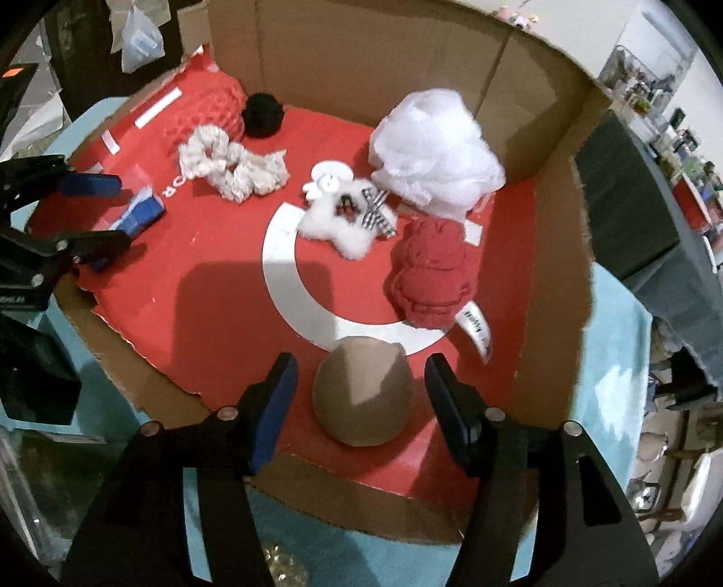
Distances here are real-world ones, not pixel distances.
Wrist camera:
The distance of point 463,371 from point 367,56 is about 23.7 cm.
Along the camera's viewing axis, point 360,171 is 20.1 cm out.
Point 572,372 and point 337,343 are 11.5 cm apart.
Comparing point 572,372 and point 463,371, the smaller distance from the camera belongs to point 572,372.
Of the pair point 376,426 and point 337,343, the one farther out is point 337,343.
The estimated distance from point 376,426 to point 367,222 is 11.3 cm.
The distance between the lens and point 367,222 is 16.4 cm.
